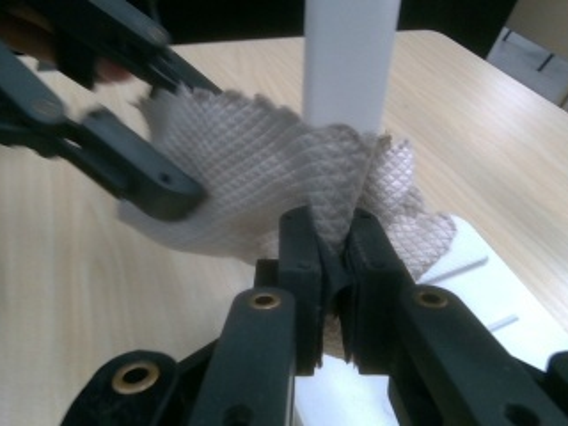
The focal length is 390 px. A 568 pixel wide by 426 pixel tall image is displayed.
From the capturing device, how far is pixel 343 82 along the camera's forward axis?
152mm

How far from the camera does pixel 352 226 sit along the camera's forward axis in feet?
0.306

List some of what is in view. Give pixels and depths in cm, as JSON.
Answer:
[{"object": "cloth", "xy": [268, 169], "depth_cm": 10.7}, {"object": "post", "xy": [348, 61], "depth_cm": 14.7}]

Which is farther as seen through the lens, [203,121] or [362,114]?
[362,114]

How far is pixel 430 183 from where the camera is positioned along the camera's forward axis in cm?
33.1

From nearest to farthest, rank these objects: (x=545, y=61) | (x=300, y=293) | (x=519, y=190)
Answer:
(x=300, y=293), (x=519, y=190), (x=545, y=61)

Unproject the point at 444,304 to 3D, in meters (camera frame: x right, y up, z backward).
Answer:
(0.029, -0.017, -0.069)

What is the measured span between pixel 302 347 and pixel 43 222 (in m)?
0.248

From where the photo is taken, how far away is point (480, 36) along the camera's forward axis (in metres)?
1.301

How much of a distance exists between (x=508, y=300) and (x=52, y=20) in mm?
274

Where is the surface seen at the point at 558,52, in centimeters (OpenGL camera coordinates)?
(108.6, 63.6, -150.4)

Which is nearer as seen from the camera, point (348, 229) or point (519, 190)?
point (348, 229)

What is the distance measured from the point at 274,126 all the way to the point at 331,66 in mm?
58

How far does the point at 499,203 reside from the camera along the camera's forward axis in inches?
12.77

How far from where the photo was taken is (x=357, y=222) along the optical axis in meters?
0.094

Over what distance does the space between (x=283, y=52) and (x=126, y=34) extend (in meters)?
0.366

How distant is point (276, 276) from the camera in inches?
3.35

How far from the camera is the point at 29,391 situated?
0.620 feet
